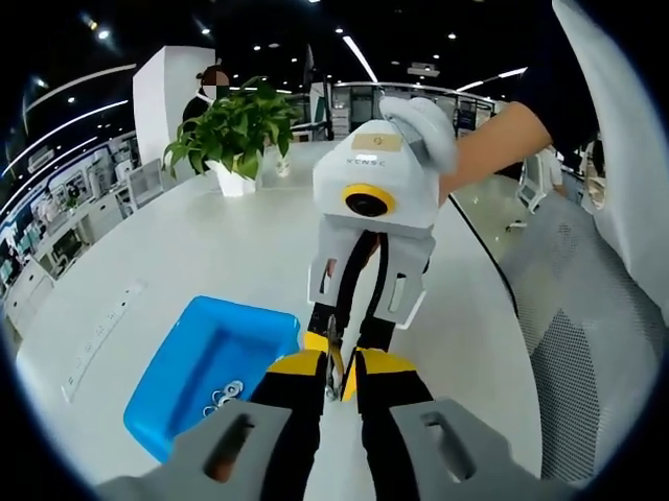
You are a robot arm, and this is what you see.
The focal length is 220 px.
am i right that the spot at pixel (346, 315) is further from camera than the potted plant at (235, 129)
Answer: No
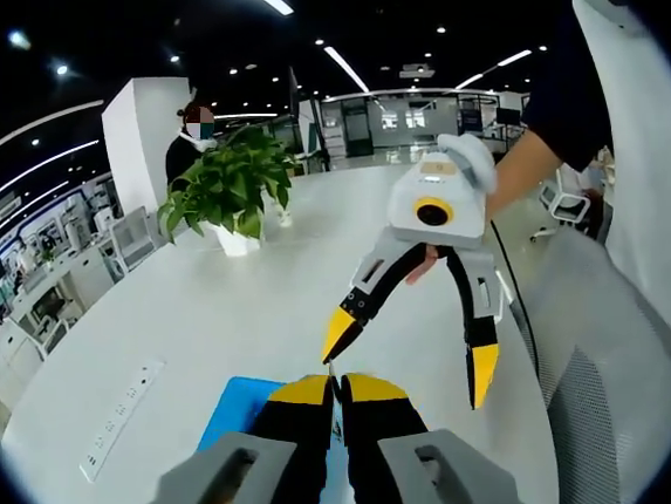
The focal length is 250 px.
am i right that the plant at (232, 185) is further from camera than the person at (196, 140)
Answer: No
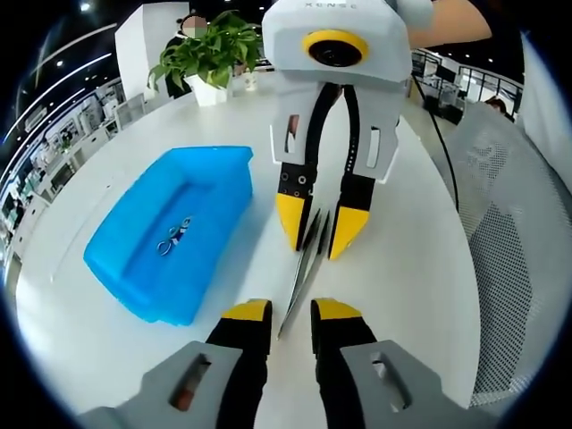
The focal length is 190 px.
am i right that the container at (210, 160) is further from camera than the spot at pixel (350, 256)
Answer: Yes
